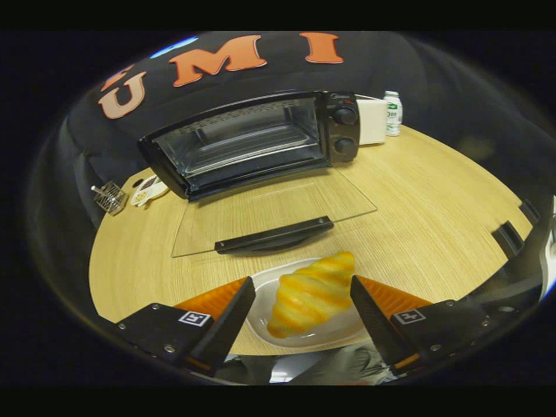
**Question:** Say the depth of the surface at <321, 328>. Give it in centimeters. Number only.
**Answer:** 16.9

**Question:** Depth check: which is nearer the camera, the surface at <377, 269> or the surface at <171, 158>?
**Answer:** surface at <377, 269>

**Question:** Using depth, how far is the surface at <171, 158> from the surface at <247, 202> (centimeters)? Number only.
**Answer:** 17.8

**Question:** In this photo, does the surface at <247, 202> lie less than 20 cm from the point the shot was taken from? (yes/no)
**Answer:** no

